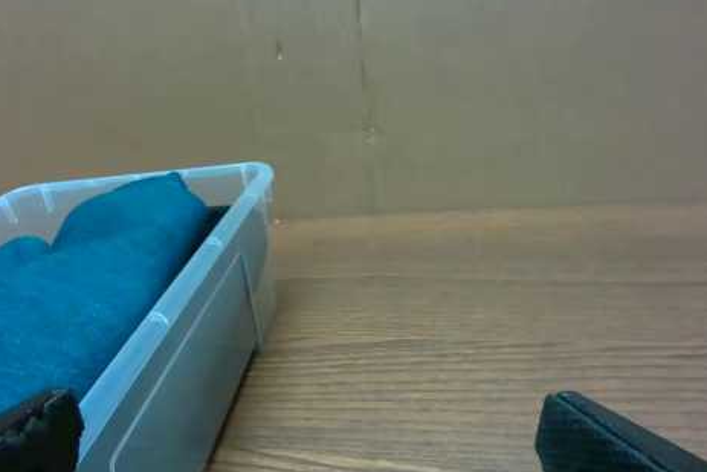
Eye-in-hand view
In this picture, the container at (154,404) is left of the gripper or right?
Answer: Should be left.
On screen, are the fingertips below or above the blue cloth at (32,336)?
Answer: The fingertips appear below the blue cloth at (32,336) in the picture.
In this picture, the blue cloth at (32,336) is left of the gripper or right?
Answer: Should be left.
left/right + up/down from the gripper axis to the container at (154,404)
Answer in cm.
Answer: To center the container at (154,404) on the tool axis, the gripper moves 7.7 cm to the left and 10.7 cm down.
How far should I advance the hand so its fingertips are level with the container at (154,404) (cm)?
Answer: It's 11.6 cm.
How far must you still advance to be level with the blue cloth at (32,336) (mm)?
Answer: The blue cloth at (32,336): 135 mm.
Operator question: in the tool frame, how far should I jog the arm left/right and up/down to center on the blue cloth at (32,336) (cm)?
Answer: Shift 14.2 cm to the left and 8.1 cm down.
